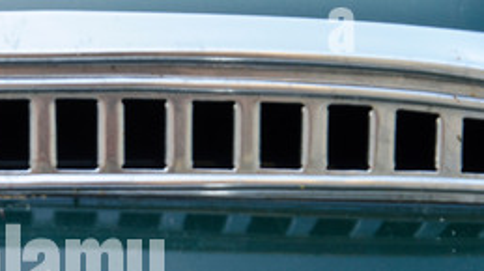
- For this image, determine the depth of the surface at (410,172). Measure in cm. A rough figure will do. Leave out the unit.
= 54
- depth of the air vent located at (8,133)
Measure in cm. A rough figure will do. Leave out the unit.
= 54
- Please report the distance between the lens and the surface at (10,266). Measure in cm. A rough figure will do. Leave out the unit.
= 51
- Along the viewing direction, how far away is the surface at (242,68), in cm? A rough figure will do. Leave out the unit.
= 53
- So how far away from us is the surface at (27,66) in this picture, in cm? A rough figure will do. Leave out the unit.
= 53
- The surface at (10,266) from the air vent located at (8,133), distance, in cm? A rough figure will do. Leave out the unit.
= 5
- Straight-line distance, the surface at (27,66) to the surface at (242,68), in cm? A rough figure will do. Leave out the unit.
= 6
